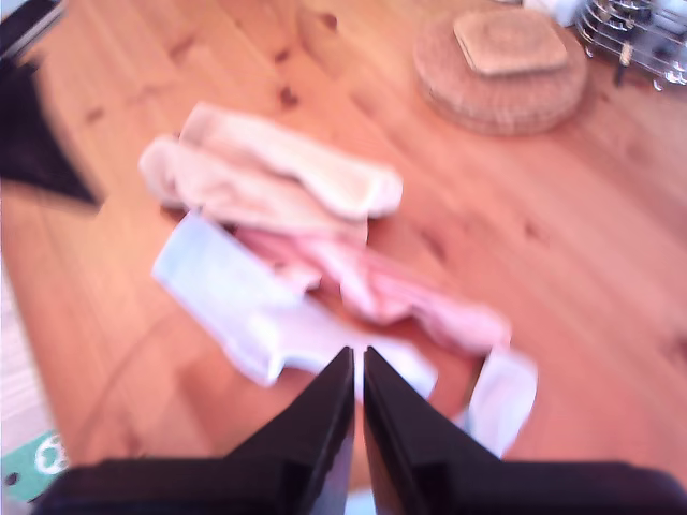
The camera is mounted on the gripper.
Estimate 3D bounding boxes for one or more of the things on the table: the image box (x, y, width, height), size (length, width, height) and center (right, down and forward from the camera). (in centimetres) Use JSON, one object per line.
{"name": "beige sock", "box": [180, 103, 223, 117], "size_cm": [21.5, 5.7, 4.8], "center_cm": [-4.9, -8.1, 44.5]}

